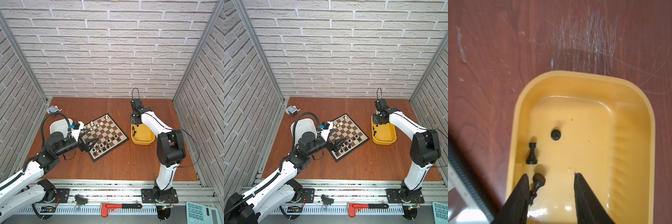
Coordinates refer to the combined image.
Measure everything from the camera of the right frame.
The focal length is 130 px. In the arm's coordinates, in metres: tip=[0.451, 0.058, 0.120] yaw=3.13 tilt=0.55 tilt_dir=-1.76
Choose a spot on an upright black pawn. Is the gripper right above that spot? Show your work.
Upright black pawn: at (556, 134)
Where the gripper would land: (543, 149)
Error right in the picture ≈ 0.020 m
Error up in the picture ≈ 0.021 m
Picture right, in the arm's axes = (cos(yaw), sin(yaw)) = (cos(3.13), sin(3.13)) = (-1.000, 0.012)
Picture up, in the arm's axes = (-sin(yaw), cos(yaw)) = (-0.012, -1.000)
Move = error right · picture right + error up · picture up = 0.020 · (-1.000, 0.012) + 0.021 · (-0.012, -1.000) = (-0.020, -0.021) m
Goal = tip + move = (0.451, 0.058) + (-0.020, -0.021) = (0.431, 0.037) m
Length of the move = √((-0.020)² + (-0.021)²) = 0.029 m
Lined up (within 0.02 m)? 0.029 ≥ 0.02, so no
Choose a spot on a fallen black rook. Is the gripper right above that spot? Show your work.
Fallen black rook: at (532, 154)
Where the gripper would land: (543, 149)
Error right in the picture ≈ -0.017 m
Error up in the picture ≈ -0.004 m
Picture right, in the arm's axes = (cos(yaw), sin(yaw)) = (cos(3.13), sin(3.13)) = (-1.000, 0.012)
Picture up, in the arm's axes = (-sin(yaw), cos(yaw)) = (-0.012, -1.000)
Move = error right · picture right + error up · picture up = -0.017 · (-1.000, 0.012) + (-0.004) · (-0.012, -1.000) = (0.017, 0.004) m
Goal = tip + move = (0.451, 0.058) + (0.017, 0.004) = (0.468, 0.062) m
Length of the move = √(0.017² + 0.004²) = 0.017 m
Lined up (within 0.02 m)? 0.017 < 0.02, so yes
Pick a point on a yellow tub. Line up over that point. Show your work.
Yellow tub: at (632, 136)
Where the gripper would land: (543, 149)
Error right in the picture ≈ 0.125 m
Error up in the picture ≈ 0.020 m
Picture right, in the arm's axes = (cos(yaw), sin(yaw)) = (cos(3.13), sin(3.13)) = (-1.000, 0.012)
Picture up, in the arm's axes = (-sin(yaw), cos(yaw)) = (-0.012, -1.000)
Move = error right · picture right + error up · picture up = 0.125 · (-1.000, 0.012) + 0.020 · (-0.012, -1.000) = (-0.125, -0.018) m
Goal = tip + move = (0.451, 0.058) + (-0.125, -0.018) = (0.326, 0.040) m
Length of the move = √((-0.125)² + (-0.018)²) = 0.126 m
Already lined up (within 0.02 m)? 0.126 ≥ 0.02, so no
